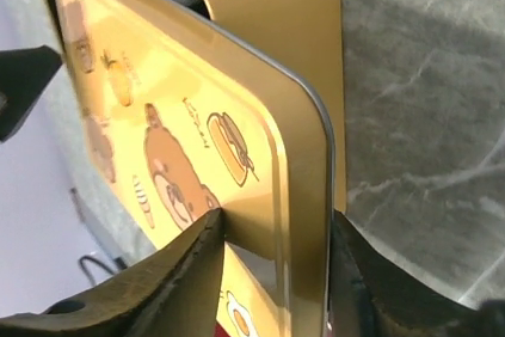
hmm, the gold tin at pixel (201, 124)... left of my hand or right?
left
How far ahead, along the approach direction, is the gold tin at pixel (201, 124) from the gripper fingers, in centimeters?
1.4 centimeters
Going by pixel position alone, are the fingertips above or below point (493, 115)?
below
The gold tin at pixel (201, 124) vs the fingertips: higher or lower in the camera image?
higher
